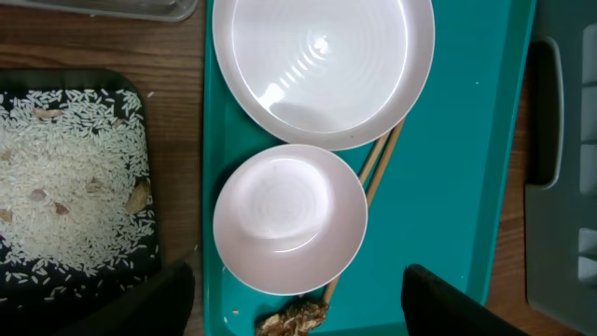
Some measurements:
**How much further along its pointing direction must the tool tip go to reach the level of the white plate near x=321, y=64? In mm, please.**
200 millimetres

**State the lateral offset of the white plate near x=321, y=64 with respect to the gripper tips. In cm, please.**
right: 1.9 centimetres

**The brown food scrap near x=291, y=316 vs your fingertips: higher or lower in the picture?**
lower

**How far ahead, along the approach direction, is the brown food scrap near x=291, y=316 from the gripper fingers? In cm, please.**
11.7 centimetres

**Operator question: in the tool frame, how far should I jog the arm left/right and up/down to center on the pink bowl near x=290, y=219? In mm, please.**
left: 7 millimetres, then down: 89 millimetres

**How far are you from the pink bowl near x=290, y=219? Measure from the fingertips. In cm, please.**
17.9 centimetres

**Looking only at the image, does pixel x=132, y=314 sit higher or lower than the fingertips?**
lower

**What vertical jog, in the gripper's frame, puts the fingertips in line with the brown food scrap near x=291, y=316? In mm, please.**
down: 170 millimetres

